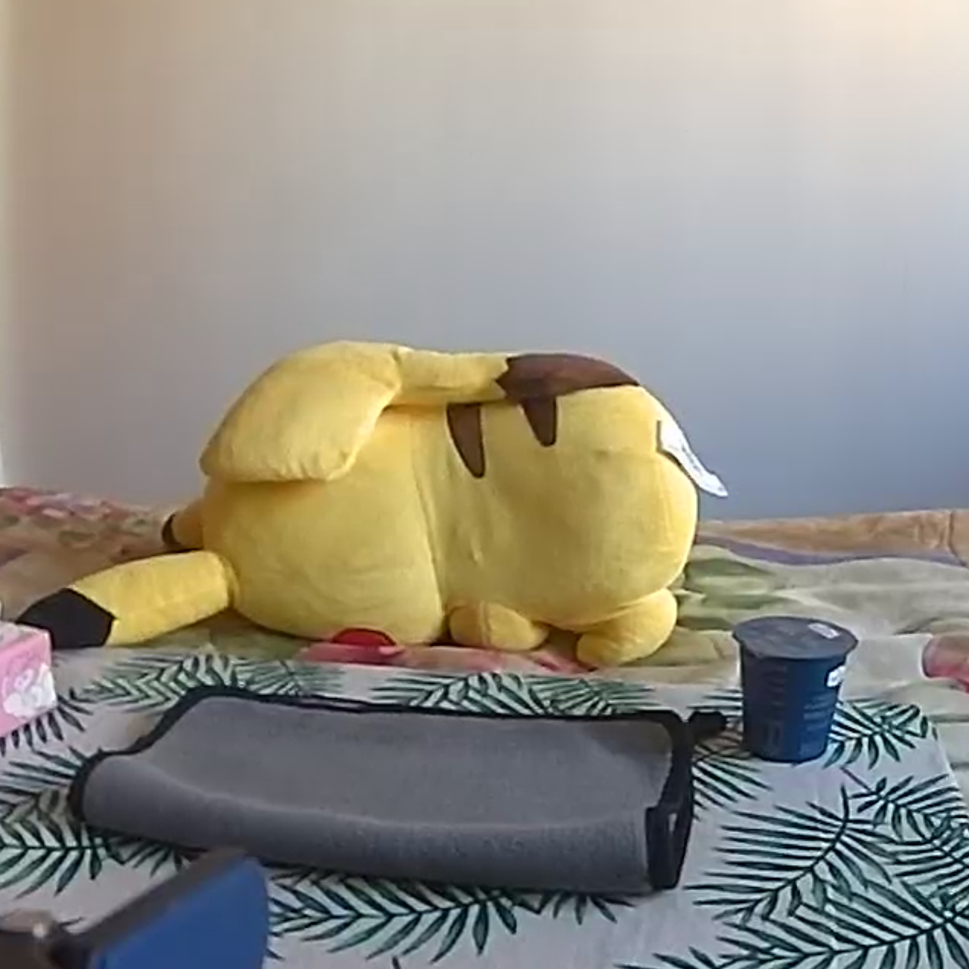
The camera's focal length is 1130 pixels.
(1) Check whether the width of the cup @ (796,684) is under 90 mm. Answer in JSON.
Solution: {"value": true}
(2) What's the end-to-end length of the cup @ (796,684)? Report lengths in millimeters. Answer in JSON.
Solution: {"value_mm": 79}
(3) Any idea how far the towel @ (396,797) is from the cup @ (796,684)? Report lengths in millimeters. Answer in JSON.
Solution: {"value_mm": 211}
